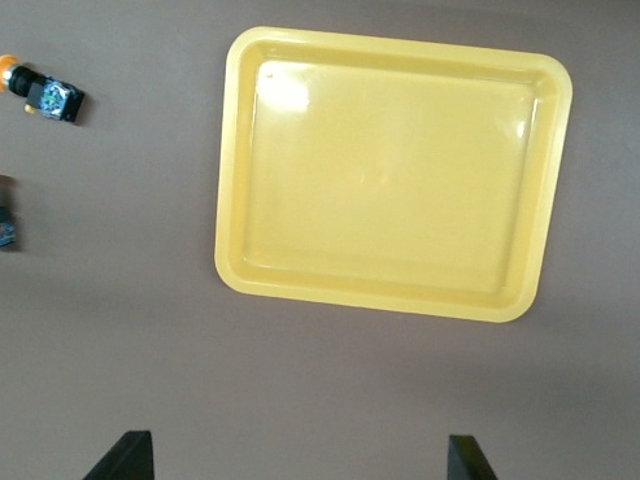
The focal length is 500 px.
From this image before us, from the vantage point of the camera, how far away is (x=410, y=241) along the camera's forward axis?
535 mm

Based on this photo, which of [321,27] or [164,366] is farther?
[164,366]

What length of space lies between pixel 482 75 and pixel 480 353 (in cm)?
29.2

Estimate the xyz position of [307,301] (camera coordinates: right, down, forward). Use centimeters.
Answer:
(-1.4, 6.8, 55.1)

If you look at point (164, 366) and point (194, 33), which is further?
point (164, 366)

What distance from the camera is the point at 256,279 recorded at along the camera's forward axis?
0.532 m

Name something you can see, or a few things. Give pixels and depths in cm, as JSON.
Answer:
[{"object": "yellow tray", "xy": [393, 170], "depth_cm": 52.5}]

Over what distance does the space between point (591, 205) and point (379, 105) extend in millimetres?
242

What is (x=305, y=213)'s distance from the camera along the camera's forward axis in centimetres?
54.0

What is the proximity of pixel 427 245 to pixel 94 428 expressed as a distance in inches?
17.68

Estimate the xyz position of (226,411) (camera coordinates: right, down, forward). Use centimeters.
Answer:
(-10.9, 20.0, 57.9)

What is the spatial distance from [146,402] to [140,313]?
109mm

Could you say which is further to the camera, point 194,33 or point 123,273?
point 123,273

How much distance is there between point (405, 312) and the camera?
1.716 feet

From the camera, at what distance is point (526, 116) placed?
0.506 m

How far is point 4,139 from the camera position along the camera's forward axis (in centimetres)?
56.0

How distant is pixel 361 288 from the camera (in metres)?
0.532

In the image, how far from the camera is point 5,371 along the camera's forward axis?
1.966 feet
